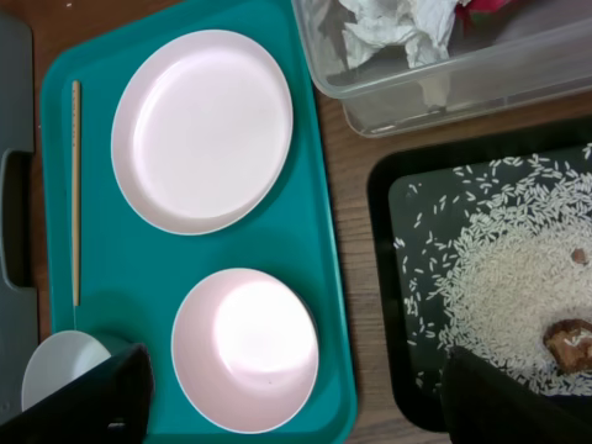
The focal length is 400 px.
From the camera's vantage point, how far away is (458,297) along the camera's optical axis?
291 millimetres

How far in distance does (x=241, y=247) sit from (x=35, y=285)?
257mm

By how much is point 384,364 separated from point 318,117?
205 mm

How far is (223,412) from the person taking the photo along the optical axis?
0.321m

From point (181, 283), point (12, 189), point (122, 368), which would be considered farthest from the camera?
point (12, 189)

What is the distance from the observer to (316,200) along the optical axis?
33.4cm

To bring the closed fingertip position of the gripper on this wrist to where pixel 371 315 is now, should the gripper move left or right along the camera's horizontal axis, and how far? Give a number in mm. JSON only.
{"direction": "right", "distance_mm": 59}

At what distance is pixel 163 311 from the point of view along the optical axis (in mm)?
376

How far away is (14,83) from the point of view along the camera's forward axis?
442 millimetres

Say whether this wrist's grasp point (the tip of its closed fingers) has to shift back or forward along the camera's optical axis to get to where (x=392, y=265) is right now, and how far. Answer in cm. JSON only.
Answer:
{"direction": "forward", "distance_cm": 21.5}

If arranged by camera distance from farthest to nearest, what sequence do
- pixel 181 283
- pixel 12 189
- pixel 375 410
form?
pixel 12 189 → pixel 181 283 → pixel 375 410

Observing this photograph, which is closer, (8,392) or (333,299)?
(333,299)

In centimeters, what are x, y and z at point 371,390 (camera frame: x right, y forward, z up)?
(5.8, 30.7, -12.9)

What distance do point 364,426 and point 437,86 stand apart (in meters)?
0.250

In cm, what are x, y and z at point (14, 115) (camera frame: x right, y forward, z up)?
(-31.1, 43.7, 11.8)

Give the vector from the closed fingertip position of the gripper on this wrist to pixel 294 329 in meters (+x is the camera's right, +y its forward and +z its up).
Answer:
(-0.001, 0.232, -0.054)

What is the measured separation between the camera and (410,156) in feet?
0.969

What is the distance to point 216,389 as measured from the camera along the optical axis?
332 millimetres

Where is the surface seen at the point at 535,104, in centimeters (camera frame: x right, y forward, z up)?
(16.9, 28.0, 8.3)

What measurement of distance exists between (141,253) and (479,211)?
303mm

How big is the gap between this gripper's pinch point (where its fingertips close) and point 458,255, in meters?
0.232

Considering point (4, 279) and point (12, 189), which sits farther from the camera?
point (12, 189)

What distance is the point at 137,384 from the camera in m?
0.088

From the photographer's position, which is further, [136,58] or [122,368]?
[136,58]

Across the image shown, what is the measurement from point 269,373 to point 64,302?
234 mm

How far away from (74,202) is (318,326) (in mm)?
287

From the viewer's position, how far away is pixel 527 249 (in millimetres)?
278
